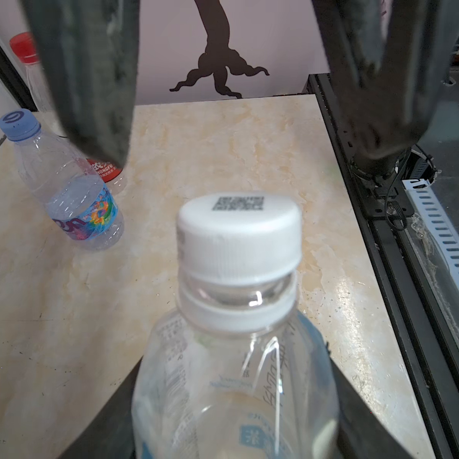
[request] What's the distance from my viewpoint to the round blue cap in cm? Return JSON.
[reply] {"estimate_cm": 25.2}
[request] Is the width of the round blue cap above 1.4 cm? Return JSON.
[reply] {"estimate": true}
